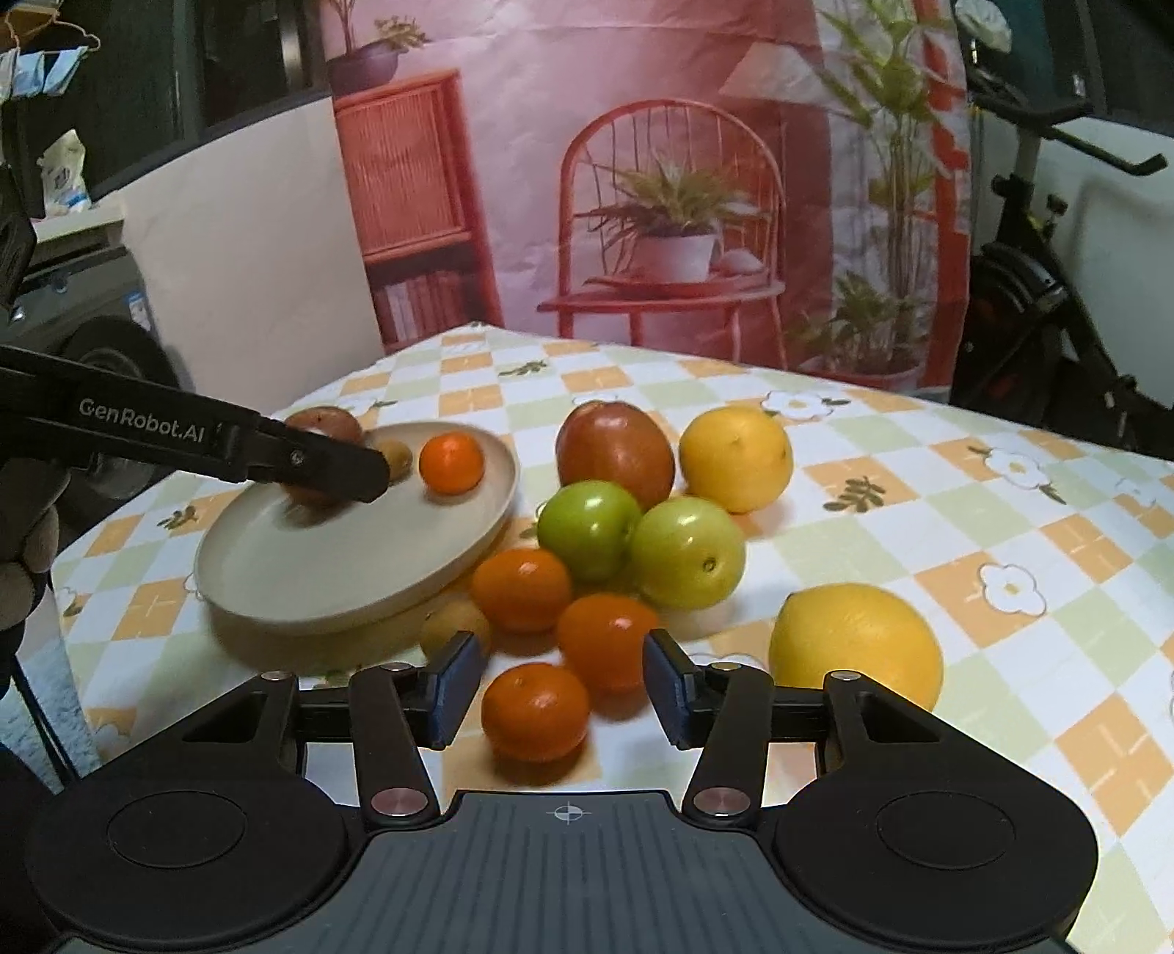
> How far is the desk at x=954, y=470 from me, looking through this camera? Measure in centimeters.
29.2
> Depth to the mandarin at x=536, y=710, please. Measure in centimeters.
16.1
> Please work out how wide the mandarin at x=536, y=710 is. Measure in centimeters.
3.5
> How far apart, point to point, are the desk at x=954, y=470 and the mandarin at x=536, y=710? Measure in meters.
0.310
